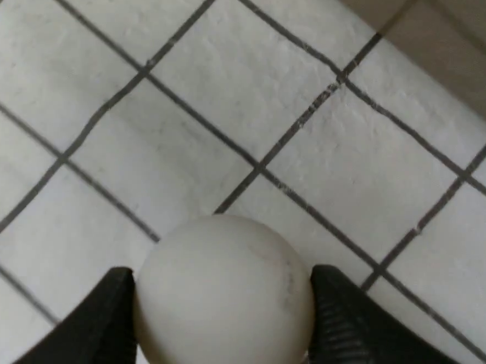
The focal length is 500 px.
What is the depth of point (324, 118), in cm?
15.6
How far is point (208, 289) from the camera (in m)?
0.102
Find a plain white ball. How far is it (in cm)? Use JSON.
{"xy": [224, 302], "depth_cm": 10.1}
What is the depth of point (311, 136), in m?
0.155
